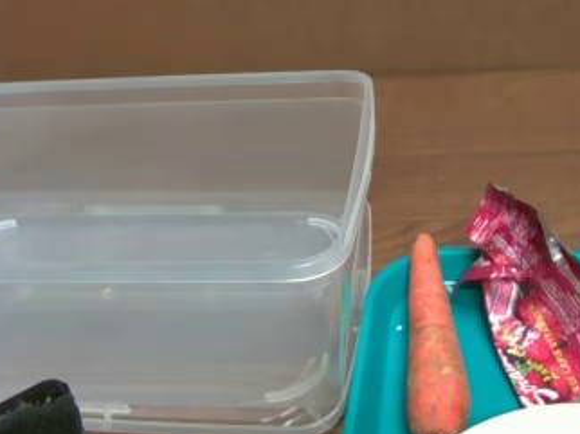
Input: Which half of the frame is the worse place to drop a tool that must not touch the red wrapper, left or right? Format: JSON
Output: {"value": "right"}
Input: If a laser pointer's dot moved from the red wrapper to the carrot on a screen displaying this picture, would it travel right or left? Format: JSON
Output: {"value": "left"}
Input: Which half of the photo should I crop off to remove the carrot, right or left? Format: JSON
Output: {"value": "right"}
